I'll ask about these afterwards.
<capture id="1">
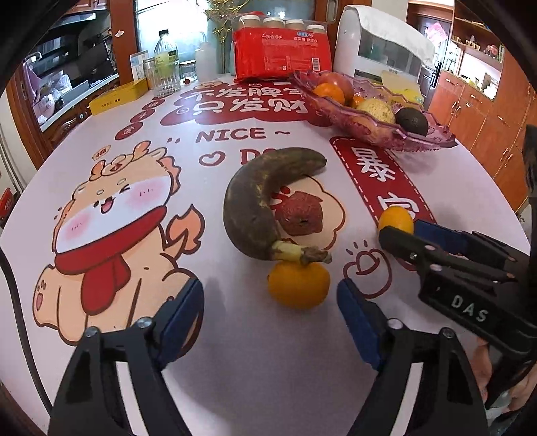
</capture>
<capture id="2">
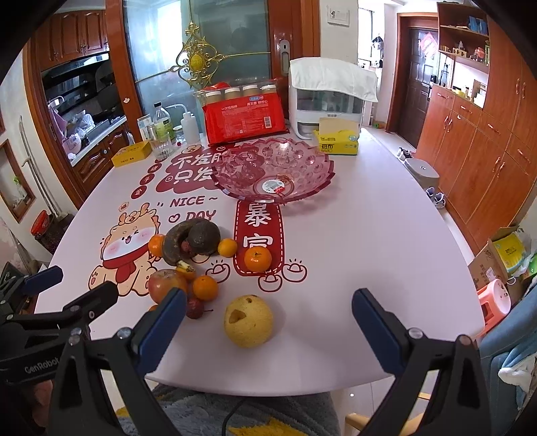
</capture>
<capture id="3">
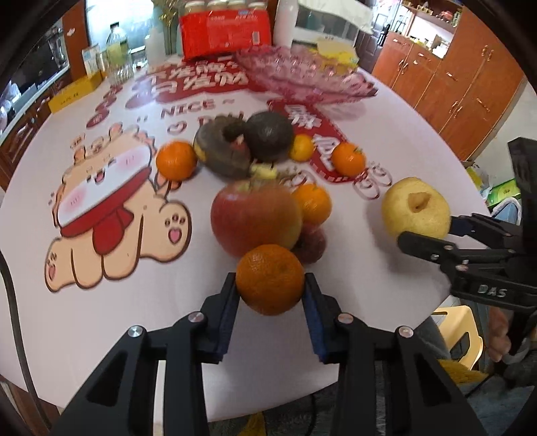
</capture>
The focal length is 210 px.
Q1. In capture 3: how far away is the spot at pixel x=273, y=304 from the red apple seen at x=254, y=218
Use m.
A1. 0.054 metres

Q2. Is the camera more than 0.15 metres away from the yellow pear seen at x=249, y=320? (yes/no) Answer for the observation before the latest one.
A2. yes

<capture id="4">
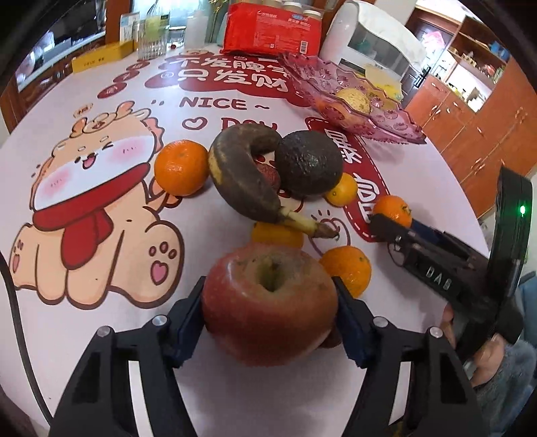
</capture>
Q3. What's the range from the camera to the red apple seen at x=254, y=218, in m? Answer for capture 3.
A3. 0.127 metres

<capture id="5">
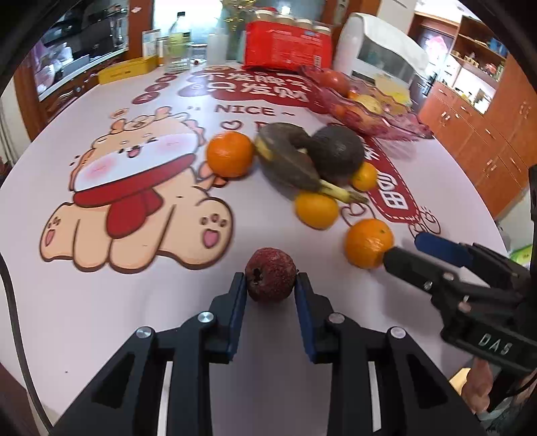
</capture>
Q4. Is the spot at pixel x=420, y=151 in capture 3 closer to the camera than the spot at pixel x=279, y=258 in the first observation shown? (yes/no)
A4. no

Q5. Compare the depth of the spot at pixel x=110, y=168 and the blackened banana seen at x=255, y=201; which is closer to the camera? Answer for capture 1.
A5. the blackened banana seen at x=255, y=201

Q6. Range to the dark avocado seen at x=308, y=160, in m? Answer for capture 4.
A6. 0.144 metres

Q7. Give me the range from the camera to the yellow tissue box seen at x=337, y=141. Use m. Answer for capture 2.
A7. 0.560 metres

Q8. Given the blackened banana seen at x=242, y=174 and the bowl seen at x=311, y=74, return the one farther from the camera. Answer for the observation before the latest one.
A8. the bowl

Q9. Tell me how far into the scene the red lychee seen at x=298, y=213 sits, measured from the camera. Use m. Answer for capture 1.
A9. 0.141 metres

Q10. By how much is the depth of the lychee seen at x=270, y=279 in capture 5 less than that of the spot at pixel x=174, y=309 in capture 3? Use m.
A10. 0.039 metres

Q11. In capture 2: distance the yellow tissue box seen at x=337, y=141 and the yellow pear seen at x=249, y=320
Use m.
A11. 0.556 metres

